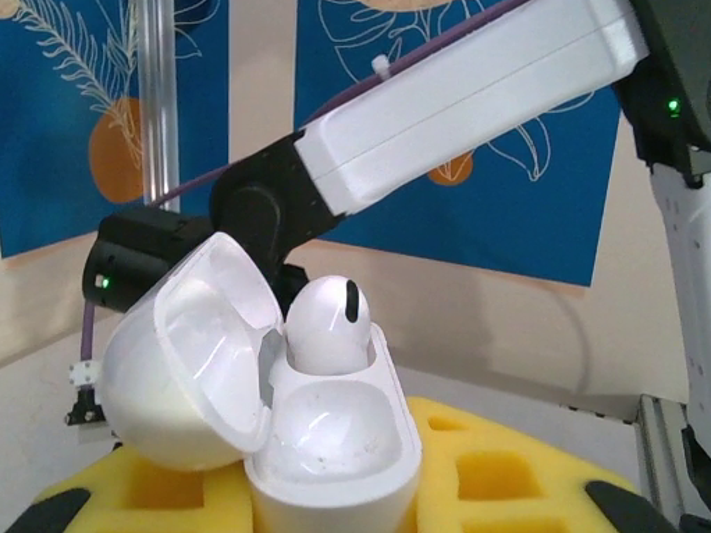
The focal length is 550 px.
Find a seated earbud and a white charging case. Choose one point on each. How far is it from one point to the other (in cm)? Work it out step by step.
Seated earbud: at (326, 324), depth ≈ 8.7 cm
White charging case: at (331, 447), depth ≈ 6.6 cm
Difference in the image plane ≈ 1.1 cm
Depth difference = 8.7 - 6.6 = 2.1 cm
Total distance = √(difference in the image plane² + depth difference²) = √(1.1² + 2.1²) = 2.4 cm
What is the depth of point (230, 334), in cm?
7.3
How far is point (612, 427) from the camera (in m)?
0.599
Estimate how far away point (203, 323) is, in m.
0.070
